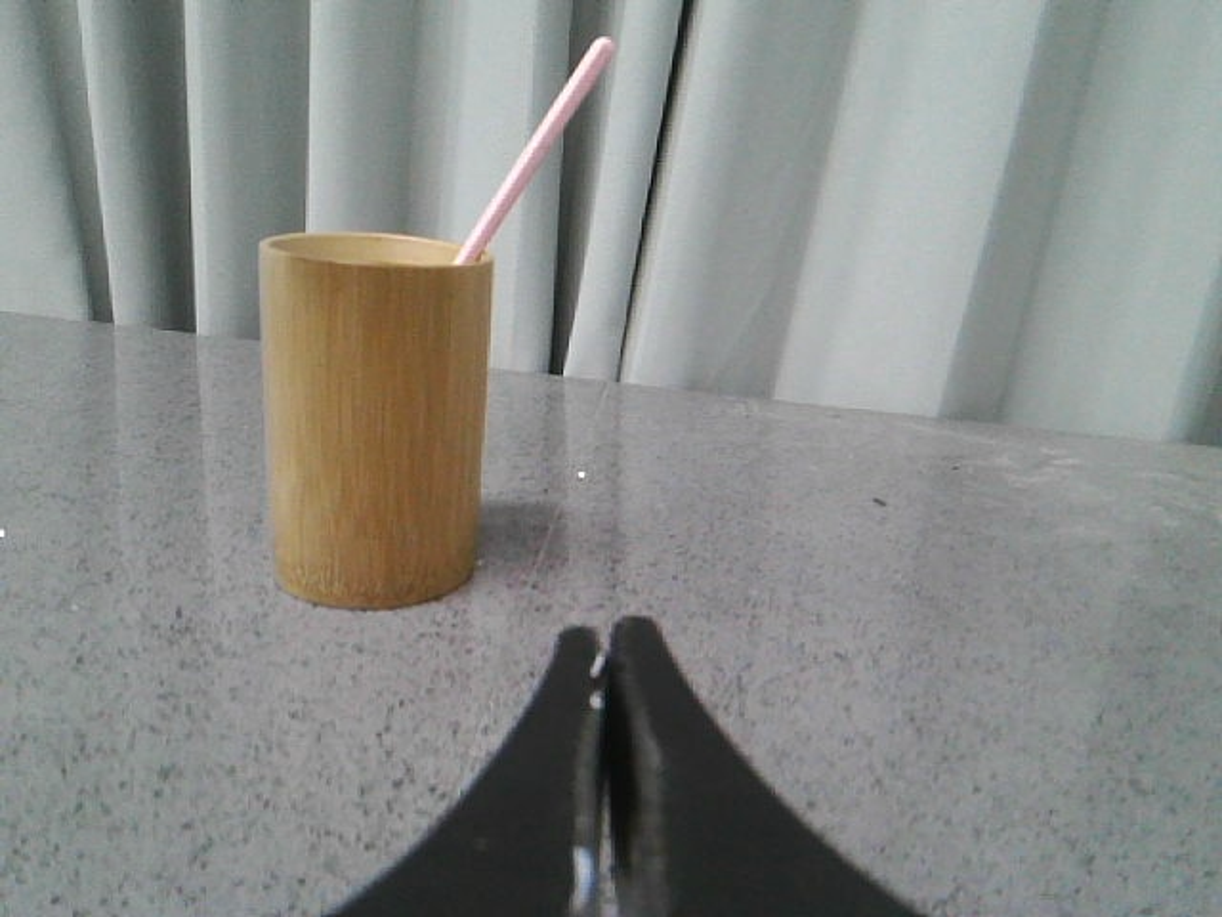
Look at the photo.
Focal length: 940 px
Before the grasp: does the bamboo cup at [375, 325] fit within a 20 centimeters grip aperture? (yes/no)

Yes

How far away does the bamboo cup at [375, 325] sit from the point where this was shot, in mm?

About 313 millimeters

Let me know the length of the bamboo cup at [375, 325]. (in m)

About 0.148 meters

